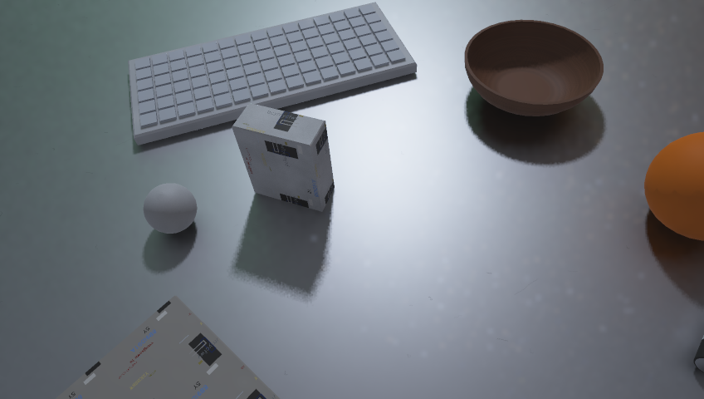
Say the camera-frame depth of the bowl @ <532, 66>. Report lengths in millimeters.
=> About 523 mm.
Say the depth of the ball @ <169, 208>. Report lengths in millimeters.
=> About 395 mm.
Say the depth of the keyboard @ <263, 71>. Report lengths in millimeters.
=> About 528 mm.
